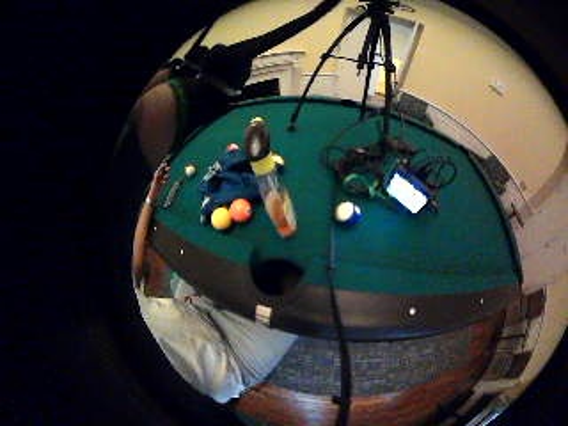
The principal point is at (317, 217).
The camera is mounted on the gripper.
[request] Depth to the surface at x=293, y=171, please. Answer in a sentence.
[reply] The range from the camera to the surface at x=293, y=171 is 42.0 centimeters.
[request] How much distance lies between the surface at x=302, y=126 and the surface at x=343, y=142, point to point? Answer in a sentence.
[reply] As the crow flies, the surface at x=302, y=126 to the surface at x=343, y=142 is 24.4 centimeters.
[request] What's the camera's distance to the surface at x=302, y=126? Answer in a sentence.
[reply] Along the camera's viewing axis, the surface at x=302, y=126 is 59.1 centimeters out.
[request] Range to the surface at x=299, y=201? Answer in a sentence.
[reply] The distance between the lens and the surface at x=299, y=201 is 36.0 centimeters.
